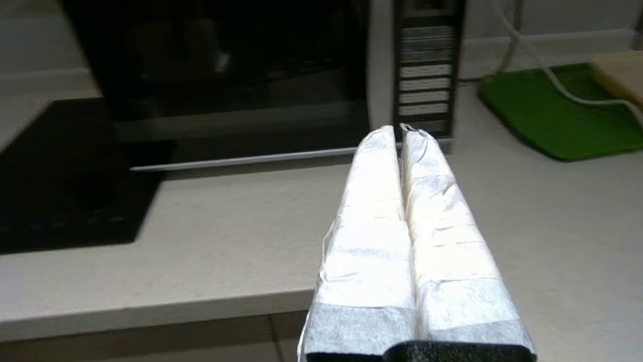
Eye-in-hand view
The depth at the point at (86, 247) is 56.5 centimetres.
Looking through the camera, the point at (228, 99) is about 57.6 centimetres away.
The point at (305, 199) lies at roughly 60.5 centimetres from the camera.
